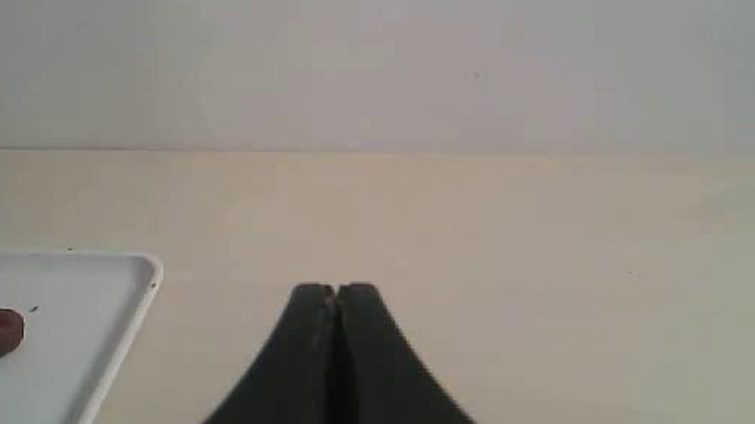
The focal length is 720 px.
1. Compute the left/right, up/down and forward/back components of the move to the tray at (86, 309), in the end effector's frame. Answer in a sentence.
It's 15.7 cm to the left, 20.0 cm down and 30.5 cm forward.
